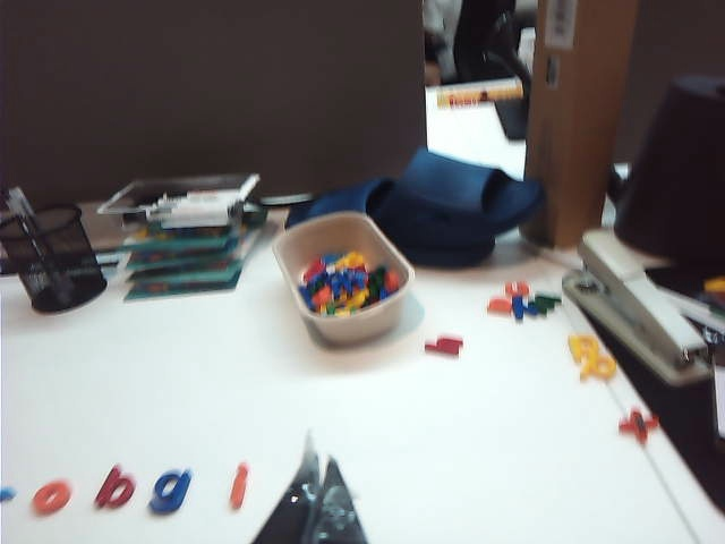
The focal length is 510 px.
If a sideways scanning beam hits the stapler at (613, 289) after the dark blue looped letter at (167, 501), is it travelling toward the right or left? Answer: right
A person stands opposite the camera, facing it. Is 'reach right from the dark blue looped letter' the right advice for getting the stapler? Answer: no
